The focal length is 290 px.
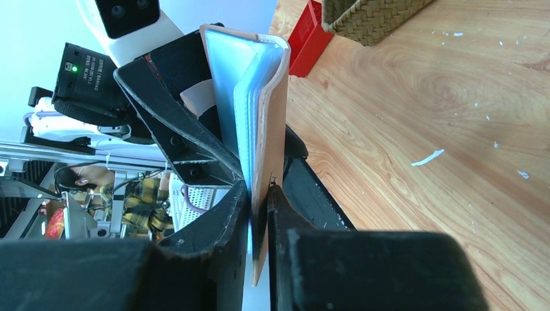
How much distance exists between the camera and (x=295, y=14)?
0.552 metres

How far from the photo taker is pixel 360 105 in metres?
0.341

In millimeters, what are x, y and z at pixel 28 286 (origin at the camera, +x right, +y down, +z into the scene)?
(-27, 14, 30)

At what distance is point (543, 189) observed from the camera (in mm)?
175

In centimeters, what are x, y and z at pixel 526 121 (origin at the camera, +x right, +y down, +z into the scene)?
(16.4, -2.2, 18.7)

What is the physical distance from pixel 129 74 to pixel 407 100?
0.798ft

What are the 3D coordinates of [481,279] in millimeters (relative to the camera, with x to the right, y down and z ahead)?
(143, 86, 199)

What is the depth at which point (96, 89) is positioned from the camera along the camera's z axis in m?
0.244

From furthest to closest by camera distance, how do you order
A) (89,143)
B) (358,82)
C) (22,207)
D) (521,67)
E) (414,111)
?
(22,207) → (89,143) → (358,82) → (414,111) → (521,67)

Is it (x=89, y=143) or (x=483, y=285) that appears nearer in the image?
(x=483, y=285)

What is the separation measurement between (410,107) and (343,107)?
0.359 ft

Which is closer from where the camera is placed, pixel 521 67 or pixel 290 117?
pixel 521 67

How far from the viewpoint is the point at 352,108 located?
355 millimetres

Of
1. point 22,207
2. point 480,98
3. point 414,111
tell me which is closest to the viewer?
point 480,98

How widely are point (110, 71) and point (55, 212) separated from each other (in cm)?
496.7

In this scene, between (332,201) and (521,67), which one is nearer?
(521,67)

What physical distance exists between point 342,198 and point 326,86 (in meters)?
0.167

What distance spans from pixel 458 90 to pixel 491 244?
0.391ft

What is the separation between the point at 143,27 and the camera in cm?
20.8

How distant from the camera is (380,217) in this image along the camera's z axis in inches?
11.47

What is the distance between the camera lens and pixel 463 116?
0.225 m

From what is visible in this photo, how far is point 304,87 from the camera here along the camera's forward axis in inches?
18.90

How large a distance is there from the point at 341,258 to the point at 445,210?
237 millimetres
